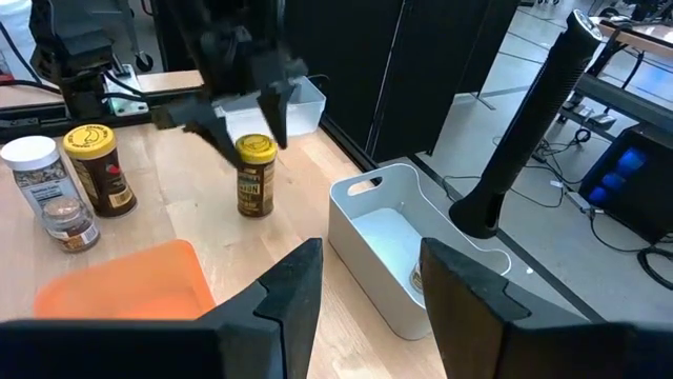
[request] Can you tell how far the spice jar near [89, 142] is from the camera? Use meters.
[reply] 0.368 meters.
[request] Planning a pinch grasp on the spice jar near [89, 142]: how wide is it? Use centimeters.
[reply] 4.8 centimeters.
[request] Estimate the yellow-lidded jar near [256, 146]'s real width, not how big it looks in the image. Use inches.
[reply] 1.6 inches.
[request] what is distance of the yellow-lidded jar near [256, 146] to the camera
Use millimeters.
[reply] 403 millimeters.
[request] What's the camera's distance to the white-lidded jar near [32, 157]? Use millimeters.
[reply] 340 millimeters.
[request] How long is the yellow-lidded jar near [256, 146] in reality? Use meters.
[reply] 0.108 meters.
